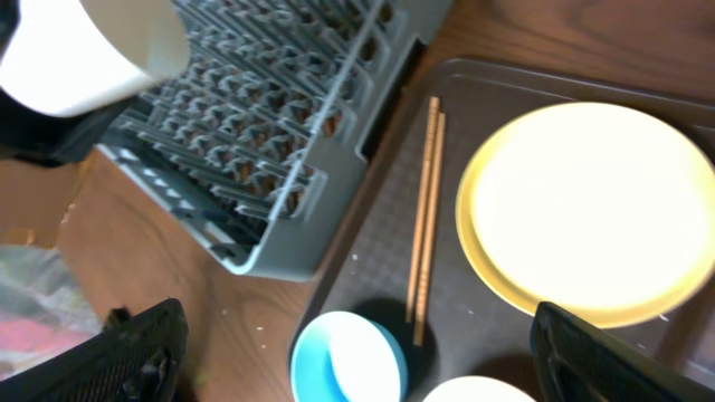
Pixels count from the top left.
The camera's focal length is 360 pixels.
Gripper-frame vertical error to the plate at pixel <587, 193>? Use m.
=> 0.052 m down
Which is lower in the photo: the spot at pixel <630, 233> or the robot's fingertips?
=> the robot's fingertips
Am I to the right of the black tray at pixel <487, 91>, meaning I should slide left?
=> no
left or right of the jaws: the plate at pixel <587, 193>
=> right
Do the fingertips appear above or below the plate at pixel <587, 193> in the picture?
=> below
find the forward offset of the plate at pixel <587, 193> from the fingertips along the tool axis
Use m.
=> 0.212 m
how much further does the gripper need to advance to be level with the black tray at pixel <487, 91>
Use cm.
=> 31.6 cm
